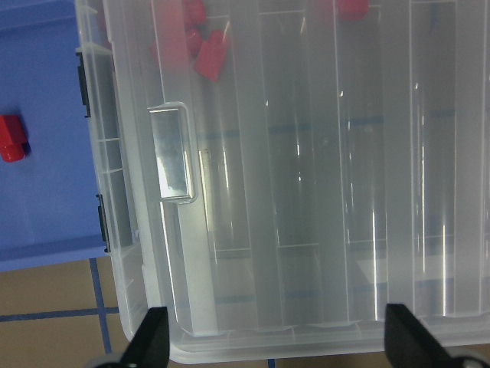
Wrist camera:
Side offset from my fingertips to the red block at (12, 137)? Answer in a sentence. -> The left-right offset of the red block at (12, 137) with respect to the end effector is 31.2 cm to the left.
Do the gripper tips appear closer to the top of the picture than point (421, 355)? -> Yes.
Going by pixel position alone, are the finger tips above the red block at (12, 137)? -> No.
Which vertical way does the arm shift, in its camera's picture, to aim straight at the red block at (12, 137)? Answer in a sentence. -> For the fingers to point right at the red block at (12, 137), the wrist-cam view says move up.
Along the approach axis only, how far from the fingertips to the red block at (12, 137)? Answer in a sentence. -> Moving straight along its axis, the tool tip reaches the level of the red block at (12, 137) after 29.7 cm.
